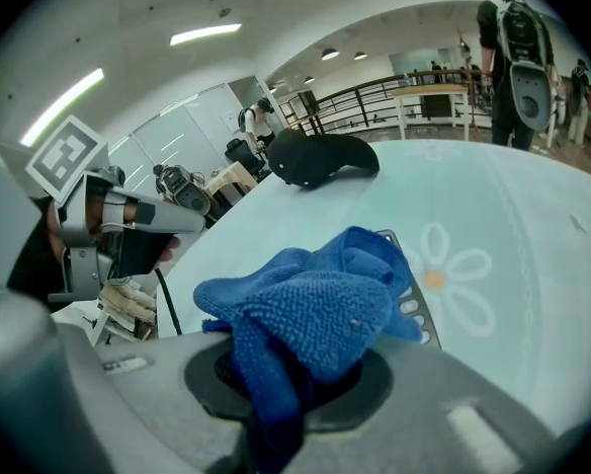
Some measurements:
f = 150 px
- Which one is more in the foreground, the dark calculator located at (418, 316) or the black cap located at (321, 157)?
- Should be the dark calculator.
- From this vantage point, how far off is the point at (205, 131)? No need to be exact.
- Approximately 234 centimetres.
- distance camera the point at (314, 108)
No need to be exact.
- I'd say 234 centimetres.
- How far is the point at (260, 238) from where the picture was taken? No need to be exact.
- 31 centimetres, roughly.
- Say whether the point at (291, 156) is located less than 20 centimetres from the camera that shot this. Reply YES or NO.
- NO
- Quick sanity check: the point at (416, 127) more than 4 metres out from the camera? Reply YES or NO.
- NO
